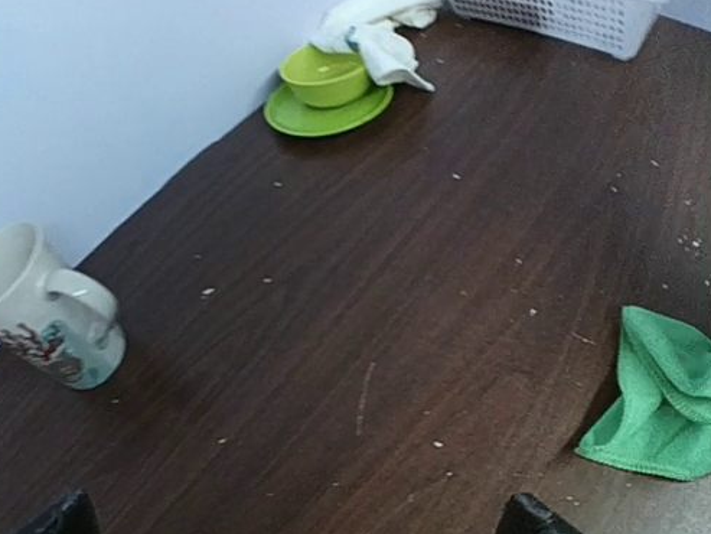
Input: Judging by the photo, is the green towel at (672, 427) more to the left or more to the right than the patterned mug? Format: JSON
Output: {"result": "right"}
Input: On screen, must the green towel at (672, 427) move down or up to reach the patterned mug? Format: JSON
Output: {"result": "up"}
